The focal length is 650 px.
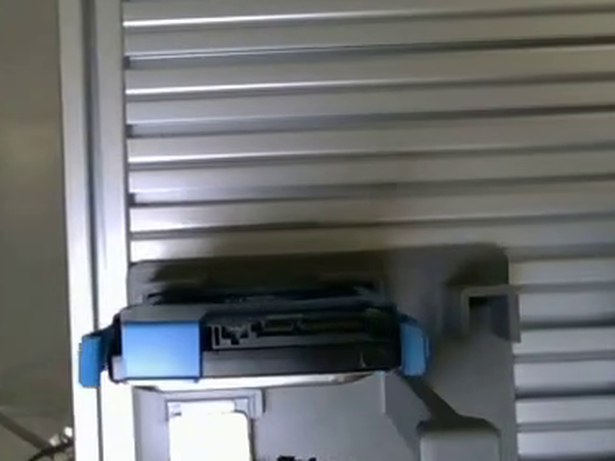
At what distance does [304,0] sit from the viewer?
37.9 cm

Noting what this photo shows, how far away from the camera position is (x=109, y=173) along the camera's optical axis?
370 mm

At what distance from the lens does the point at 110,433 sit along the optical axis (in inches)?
14.41

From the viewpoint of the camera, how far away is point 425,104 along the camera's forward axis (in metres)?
0.381

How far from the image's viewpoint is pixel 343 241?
376mm

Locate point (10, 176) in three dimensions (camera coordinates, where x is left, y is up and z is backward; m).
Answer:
(0.571, 0.104, -1.206)

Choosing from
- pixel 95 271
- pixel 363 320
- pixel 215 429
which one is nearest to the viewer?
pixel 363 320

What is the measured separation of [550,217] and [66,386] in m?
1.048

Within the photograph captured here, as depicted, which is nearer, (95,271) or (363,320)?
(363,320)

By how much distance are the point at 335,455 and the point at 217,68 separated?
233mm

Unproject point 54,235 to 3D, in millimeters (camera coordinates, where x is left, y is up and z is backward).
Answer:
(483, -10, -1204)

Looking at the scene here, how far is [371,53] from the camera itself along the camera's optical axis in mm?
381

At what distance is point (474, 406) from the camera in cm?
37.3

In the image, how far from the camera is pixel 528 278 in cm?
38.2

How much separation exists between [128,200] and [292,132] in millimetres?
104

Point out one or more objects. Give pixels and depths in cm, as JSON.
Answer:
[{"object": "disk", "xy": [253, 338], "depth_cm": 21.8}]

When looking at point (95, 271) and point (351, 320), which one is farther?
point (95, 271)

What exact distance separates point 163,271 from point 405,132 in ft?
0.531
